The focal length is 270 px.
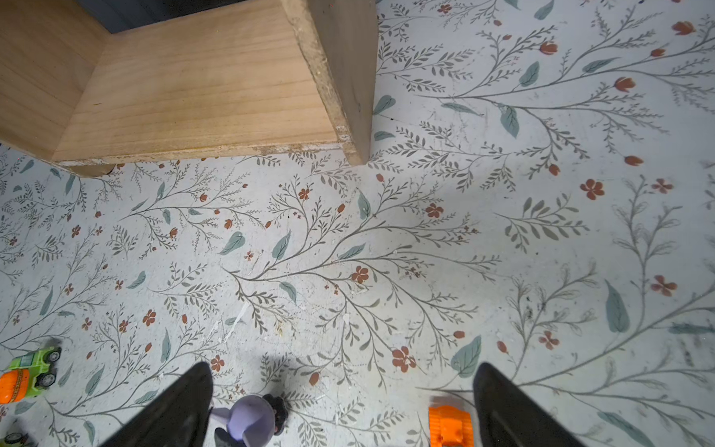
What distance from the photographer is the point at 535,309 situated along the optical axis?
22.0 cm

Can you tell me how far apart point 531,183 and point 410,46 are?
206 mm

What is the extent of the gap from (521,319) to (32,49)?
576 millimetres

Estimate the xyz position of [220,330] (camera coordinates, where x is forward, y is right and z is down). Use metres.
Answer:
(0.269, -0.141, 0.102)

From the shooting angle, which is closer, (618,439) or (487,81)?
(618,439)

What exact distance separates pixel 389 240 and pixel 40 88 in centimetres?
44.3

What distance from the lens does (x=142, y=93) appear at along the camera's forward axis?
1.020 ft

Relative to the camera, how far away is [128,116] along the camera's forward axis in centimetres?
30.4

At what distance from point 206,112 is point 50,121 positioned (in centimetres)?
22.1

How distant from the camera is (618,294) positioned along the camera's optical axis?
212 millimetres

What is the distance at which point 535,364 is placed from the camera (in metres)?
0.209

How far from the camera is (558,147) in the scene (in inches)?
10.03

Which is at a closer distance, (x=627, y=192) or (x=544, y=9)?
(x=627, y=192)

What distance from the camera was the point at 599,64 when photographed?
27.1 cm

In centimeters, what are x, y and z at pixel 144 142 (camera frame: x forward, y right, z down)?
(28.4, -23.5, -8.4)

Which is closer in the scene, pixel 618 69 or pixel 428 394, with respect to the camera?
pixel 428 394

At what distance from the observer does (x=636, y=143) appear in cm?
24.2

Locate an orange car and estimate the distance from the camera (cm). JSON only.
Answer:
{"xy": [452, 439], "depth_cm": 18.6}
